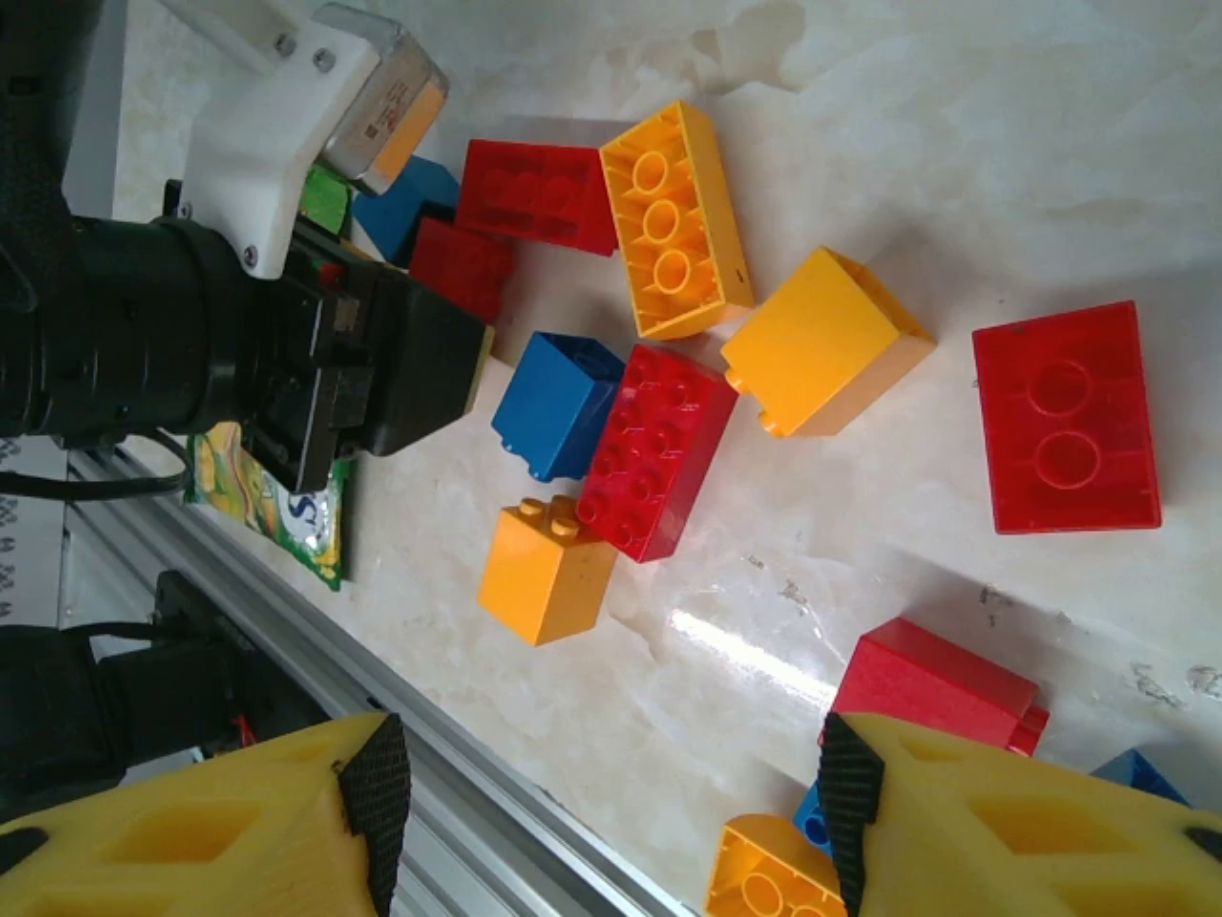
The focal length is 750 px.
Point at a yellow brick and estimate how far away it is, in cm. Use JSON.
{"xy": [833, 339], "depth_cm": 18.6}
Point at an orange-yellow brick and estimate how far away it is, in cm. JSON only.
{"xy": [548, 564], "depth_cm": 24.8}
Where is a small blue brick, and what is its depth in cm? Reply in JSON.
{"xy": [548, 421], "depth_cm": 24.6}
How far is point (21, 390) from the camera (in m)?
0.172
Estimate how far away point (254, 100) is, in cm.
20.3
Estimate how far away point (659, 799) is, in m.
0.264
